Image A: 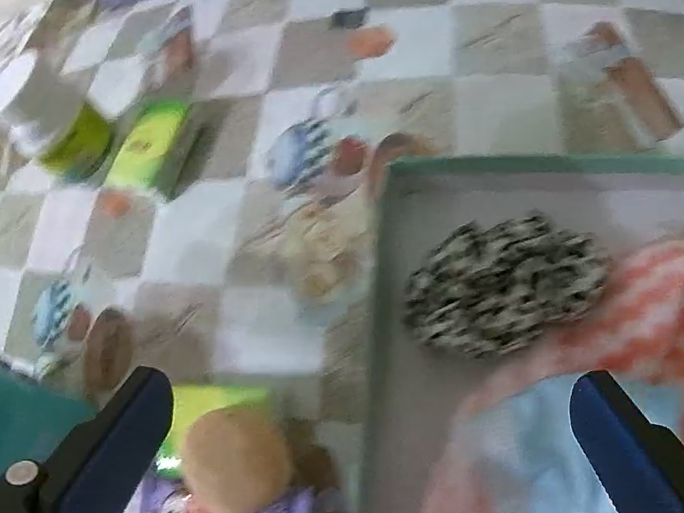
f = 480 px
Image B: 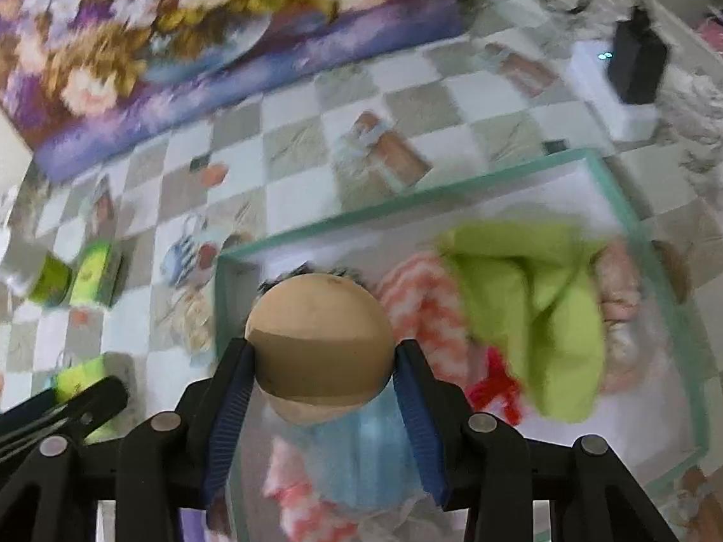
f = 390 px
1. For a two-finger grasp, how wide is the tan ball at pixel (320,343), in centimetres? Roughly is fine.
roughly 4cm
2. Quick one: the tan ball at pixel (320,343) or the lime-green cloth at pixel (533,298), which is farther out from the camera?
the lime-green cloth
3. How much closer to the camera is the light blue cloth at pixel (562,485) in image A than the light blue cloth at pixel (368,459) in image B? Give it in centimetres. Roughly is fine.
4cm
